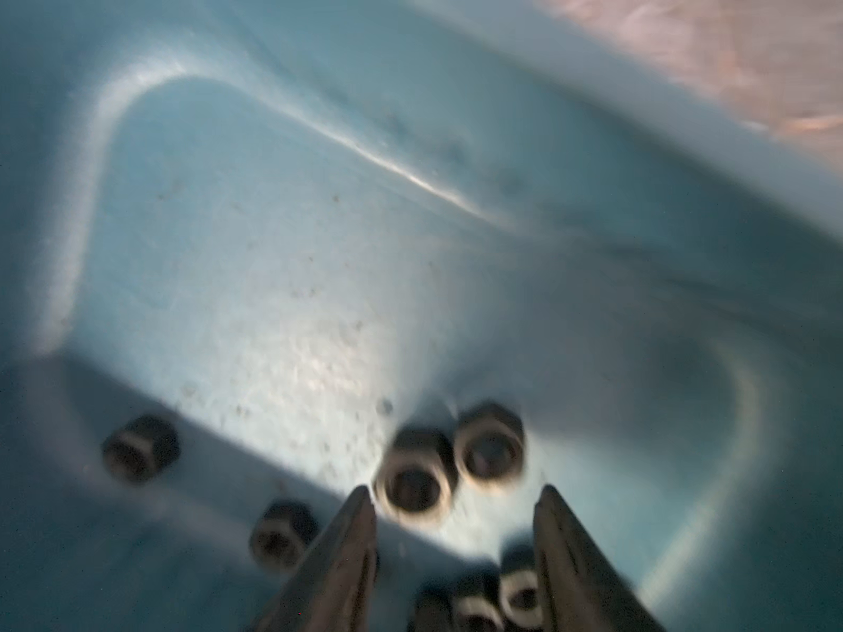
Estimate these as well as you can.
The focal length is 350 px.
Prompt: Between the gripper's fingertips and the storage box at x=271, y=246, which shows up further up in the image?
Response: the storage box at x=271, y=246

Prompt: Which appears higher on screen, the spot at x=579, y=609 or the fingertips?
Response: the fingertips

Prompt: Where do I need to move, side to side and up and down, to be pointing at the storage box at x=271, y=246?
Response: 5 cm to the left; 6 cm up

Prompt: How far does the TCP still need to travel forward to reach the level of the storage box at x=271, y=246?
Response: 4 cm

